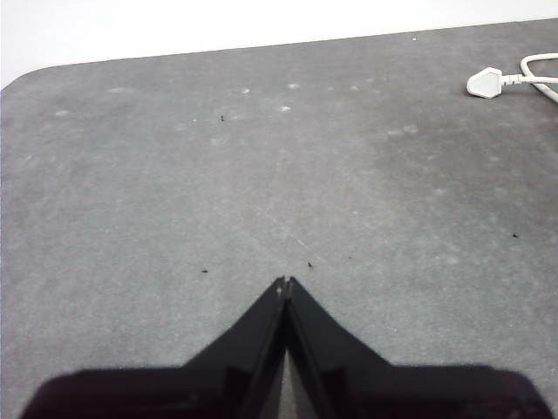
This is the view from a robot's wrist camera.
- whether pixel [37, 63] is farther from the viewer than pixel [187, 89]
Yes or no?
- yes
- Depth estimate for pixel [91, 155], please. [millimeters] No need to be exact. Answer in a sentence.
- Pixel [91, 155] sits about 411 mm away.
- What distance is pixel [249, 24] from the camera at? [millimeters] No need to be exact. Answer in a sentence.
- The camera is 659 mm from pixel [249, 24].
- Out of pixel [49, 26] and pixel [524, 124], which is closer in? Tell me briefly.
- pixel [524, 124]
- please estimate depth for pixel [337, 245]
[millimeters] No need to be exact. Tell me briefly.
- Around 283 mm.
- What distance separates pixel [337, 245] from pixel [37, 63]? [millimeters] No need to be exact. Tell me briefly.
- About 642 mm apart.
